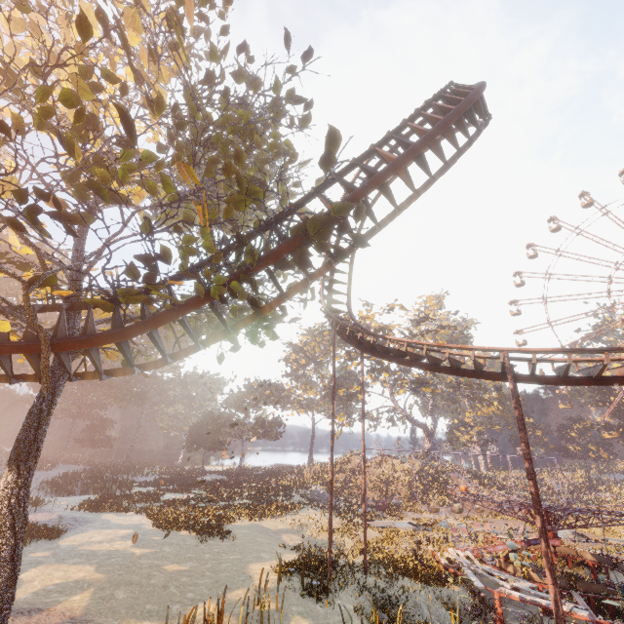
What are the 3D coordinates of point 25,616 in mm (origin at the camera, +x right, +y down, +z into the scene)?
(-8534, 9087, 9305)

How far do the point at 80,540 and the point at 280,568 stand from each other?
37.9 ft

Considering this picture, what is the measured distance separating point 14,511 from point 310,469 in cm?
4851

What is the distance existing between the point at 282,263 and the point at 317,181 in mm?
6715

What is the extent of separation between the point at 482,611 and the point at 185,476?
3966 centimetres

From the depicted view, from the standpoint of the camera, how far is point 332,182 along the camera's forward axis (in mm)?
9953

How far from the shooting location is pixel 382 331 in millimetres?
44000

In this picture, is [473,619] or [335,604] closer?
[335,604]

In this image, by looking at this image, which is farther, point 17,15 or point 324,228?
point 17,15

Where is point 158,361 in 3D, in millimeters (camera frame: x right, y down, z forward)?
(-4480, 1436, 9102)

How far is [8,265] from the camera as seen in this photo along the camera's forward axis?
141 feet

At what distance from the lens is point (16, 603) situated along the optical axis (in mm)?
10055

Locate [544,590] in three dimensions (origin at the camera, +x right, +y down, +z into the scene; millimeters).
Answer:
(11389, 13634, 15281)

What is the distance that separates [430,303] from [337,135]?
61600mm

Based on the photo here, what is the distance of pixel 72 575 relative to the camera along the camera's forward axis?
12.4m

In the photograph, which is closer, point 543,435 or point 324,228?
point 324,228

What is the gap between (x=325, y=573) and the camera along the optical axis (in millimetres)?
13086

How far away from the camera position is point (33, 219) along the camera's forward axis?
4.72 meters

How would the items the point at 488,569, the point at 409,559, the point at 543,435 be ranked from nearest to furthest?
the point at 488,569, the point at 409,559, the point at 543,435

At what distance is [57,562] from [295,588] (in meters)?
10.6

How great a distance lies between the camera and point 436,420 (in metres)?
54.6

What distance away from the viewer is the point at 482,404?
52.6m

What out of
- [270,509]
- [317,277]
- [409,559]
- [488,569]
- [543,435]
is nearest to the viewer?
[317,277]
